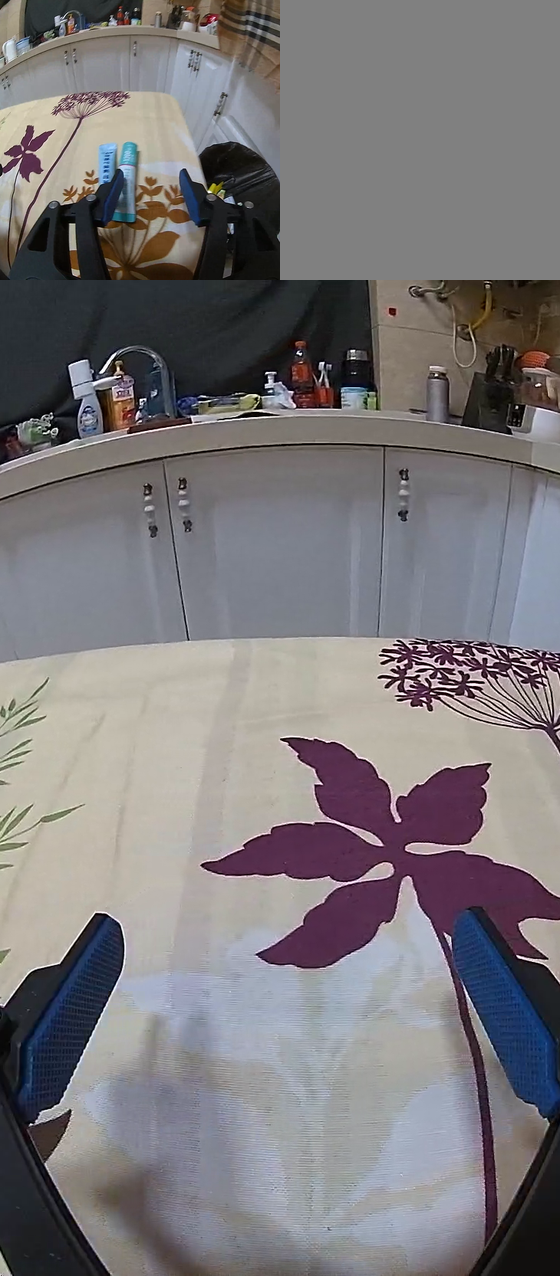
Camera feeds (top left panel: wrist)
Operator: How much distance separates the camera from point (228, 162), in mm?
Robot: approx. 290 millimetres
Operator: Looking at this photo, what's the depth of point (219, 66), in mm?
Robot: approx. 432 millimetres
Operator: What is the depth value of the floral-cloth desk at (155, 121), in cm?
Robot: approx. 20.6 centimetres
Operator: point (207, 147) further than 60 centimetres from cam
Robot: no
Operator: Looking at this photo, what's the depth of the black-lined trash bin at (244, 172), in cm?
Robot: approx. 26.7 centimetres
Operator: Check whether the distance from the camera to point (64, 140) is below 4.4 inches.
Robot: no
